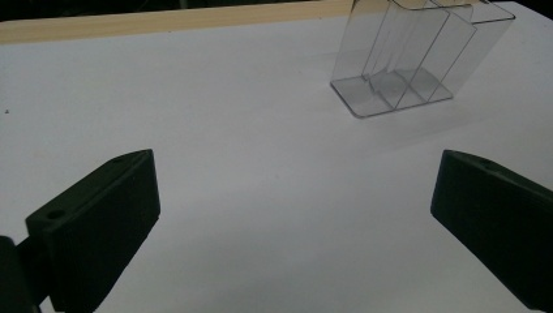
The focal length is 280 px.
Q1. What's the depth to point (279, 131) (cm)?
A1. Approximately 24.5cm

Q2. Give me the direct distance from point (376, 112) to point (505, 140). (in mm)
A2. Approximately 126mm

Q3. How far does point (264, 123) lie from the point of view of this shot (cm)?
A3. Approximately 24.9cm

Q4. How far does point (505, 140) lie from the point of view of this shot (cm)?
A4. Approximately 26.8cm

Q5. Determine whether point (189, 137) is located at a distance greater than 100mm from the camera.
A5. Yes

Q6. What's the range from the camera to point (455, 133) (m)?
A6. Approximately 0.267m

